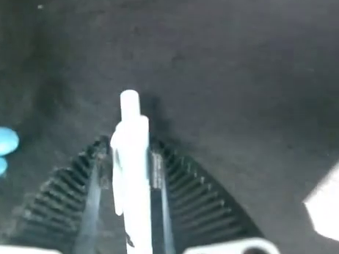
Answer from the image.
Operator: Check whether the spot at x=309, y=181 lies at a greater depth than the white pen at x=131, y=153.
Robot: Yes
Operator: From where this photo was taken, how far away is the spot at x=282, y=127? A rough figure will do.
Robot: That's 13 cm.
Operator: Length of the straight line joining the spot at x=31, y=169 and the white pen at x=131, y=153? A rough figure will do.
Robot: roughly 5 cm
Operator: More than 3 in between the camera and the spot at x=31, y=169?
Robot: Yes
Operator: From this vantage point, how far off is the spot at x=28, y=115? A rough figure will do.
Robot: 13 cm from the camera.
